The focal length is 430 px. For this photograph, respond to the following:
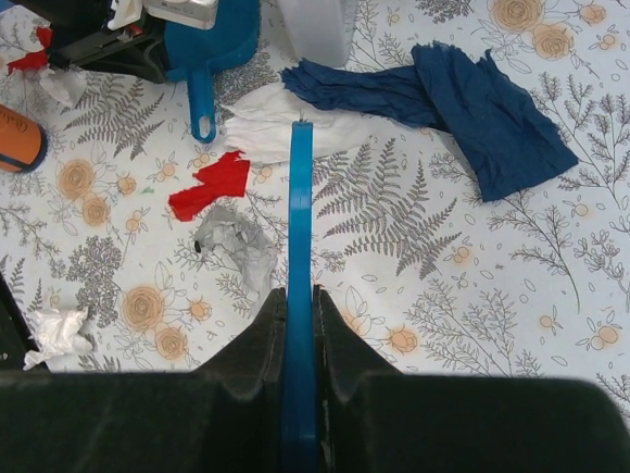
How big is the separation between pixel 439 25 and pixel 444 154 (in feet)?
0.38

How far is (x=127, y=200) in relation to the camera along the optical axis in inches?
15.56

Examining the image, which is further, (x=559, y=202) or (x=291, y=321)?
(x=559, y=202)

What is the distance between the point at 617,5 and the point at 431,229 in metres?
0.23

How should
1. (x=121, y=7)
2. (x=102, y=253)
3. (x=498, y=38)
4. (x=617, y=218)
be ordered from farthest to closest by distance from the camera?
1. (x=102, y=253)
2. (x=498, y=38)
3. (x=617, y=218)
4. (x=121, y=7)

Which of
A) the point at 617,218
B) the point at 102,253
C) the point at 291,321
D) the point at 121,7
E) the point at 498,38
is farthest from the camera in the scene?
the point at 102,253

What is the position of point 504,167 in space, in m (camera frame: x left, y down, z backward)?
(-0.142, -0.051, -0.323)

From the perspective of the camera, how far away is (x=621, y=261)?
318 mm

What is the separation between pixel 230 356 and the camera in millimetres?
86

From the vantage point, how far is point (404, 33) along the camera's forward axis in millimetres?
375

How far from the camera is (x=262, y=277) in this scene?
35.9cm

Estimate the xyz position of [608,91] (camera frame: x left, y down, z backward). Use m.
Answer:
(-0.231, -0.113, -0.339)

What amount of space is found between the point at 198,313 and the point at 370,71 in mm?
259

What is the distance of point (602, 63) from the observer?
34.3 cm

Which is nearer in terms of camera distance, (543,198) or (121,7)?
(121,7)

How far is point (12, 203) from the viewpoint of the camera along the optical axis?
41.6 cm

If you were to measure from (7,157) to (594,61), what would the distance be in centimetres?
51.3

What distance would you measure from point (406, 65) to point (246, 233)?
200 mm

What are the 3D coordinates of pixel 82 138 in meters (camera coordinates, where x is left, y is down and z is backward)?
(0.230, -0.096, -0.414)

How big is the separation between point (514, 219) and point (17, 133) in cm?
43.9

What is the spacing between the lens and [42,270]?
399 mm

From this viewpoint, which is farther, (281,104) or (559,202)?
(281,104)

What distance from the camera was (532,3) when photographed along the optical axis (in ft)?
1.18
